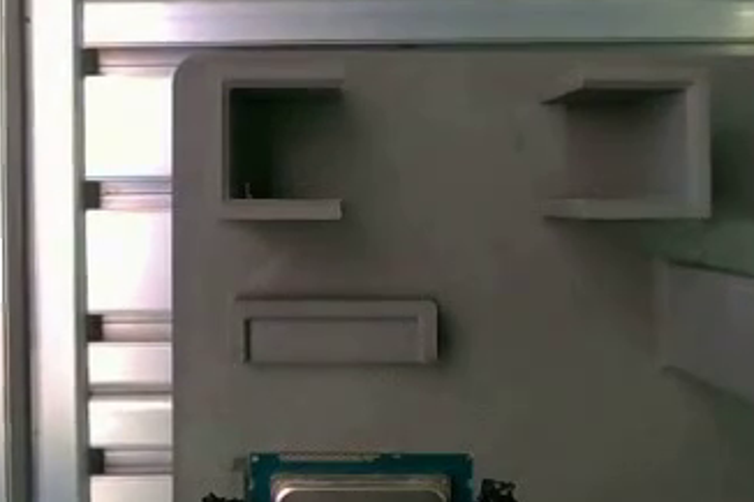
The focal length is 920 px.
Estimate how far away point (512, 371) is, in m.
0.27
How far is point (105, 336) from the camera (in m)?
0.28
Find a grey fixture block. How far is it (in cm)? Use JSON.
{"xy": [627, 123], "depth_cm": 26.8}
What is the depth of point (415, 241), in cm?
26.8
